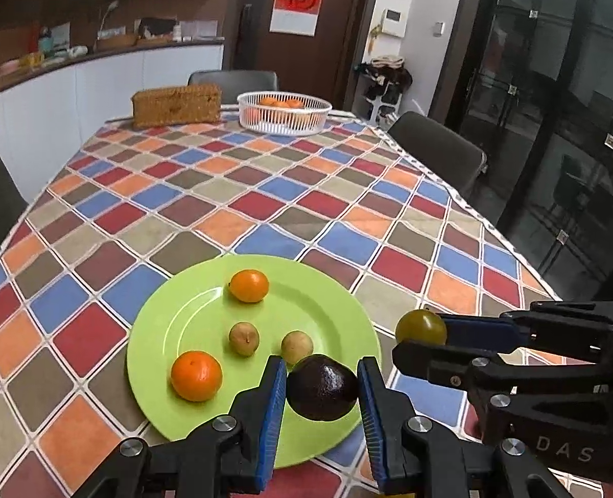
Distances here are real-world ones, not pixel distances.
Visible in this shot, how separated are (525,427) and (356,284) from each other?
0.951ft

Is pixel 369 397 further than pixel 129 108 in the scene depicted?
No

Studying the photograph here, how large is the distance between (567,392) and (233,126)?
0.862 metres

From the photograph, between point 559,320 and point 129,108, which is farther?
point 129,108

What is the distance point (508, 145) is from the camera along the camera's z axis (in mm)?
1345

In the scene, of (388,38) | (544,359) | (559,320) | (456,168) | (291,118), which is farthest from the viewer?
(388,38)

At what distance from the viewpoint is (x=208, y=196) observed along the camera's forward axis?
472 mm

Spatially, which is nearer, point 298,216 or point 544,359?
point 544,359

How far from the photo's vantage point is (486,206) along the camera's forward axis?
5.091ft

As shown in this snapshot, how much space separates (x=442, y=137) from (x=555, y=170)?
2.704 ft

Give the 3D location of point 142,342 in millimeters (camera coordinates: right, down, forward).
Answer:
(-140, 76, 232)

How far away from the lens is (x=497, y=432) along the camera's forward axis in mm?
74

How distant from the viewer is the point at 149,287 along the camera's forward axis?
0.307 metres

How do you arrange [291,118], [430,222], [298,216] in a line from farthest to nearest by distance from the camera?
1. [291,118]
2. [430,222]
3. [298,216]

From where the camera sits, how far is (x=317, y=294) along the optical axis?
1.023 feet

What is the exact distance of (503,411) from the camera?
7.4cm

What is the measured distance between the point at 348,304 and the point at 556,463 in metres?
0.252

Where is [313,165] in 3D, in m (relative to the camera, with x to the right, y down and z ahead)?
(0.013, -0.168, 0.619)

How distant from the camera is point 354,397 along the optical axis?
0.113 metres

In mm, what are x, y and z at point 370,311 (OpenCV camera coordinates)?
(68, 66, 323)

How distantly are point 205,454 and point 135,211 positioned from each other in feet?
1.443

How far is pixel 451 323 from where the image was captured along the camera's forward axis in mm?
150

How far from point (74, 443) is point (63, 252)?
26.6 centimetres
